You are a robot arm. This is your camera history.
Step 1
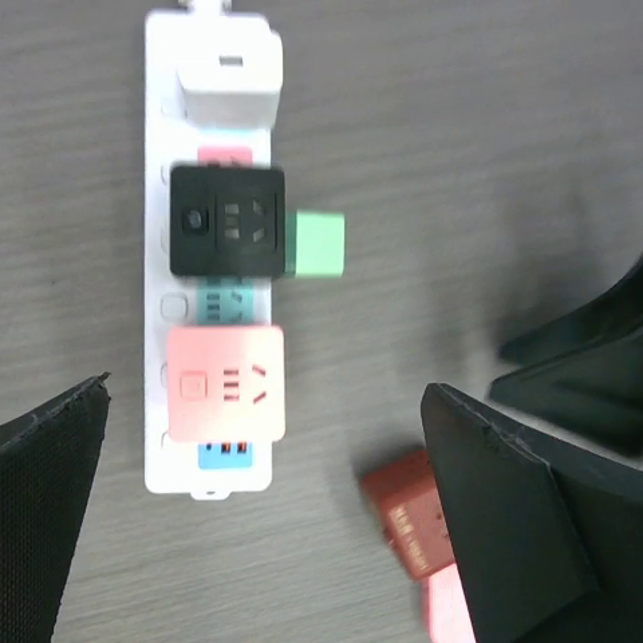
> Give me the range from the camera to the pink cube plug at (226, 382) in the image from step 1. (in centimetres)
roughly 26.6 centimeters
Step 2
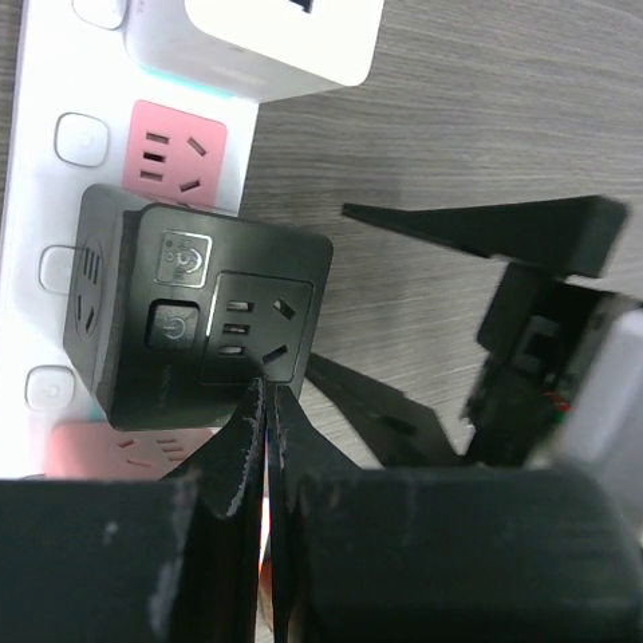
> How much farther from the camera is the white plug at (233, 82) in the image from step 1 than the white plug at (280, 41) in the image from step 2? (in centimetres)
14.3 centimeters
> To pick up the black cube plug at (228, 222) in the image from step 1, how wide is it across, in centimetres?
roughly 5.8 centimeters
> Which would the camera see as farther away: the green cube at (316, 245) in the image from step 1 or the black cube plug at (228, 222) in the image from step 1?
the green cube
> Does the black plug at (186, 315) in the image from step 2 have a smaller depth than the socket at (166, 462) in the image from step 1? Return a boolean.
true
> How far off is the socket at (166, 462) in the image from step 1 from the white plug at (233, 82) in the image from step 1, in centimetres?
roughly 22.0 centimeters
